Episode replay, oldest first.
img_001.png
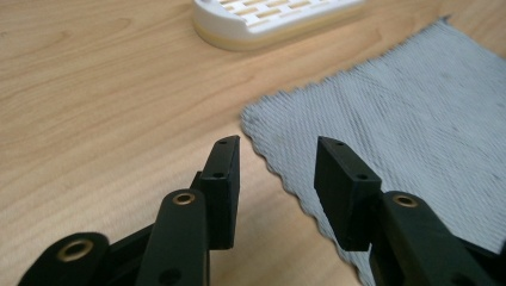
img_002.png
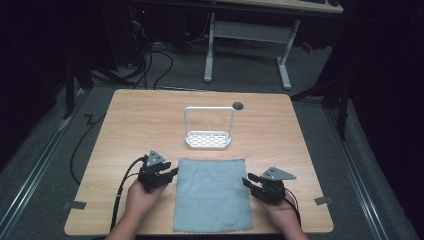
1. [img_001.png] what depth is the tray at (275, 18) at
It's roughly 0.190 metres from the lens.
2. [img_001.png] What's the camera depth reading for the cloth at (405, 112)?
Looks like 0.172 metres.
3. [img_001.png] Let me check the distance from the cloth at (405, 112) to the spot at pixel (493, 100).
Around 0.080 metres, point to point.
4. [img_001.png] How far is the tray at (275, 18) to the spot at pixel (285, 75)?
Roughly 0.047 metres.
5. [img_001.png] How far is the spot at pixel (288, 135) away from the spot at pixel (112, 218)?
Roughly 0.097 metres.
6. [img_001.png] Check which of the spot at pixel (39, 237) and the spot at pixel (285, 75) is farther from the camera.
Farther: the spot at pixel (285, 75)
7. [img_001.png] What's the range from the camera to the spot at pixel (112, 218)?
It's about 0.114 metres away.
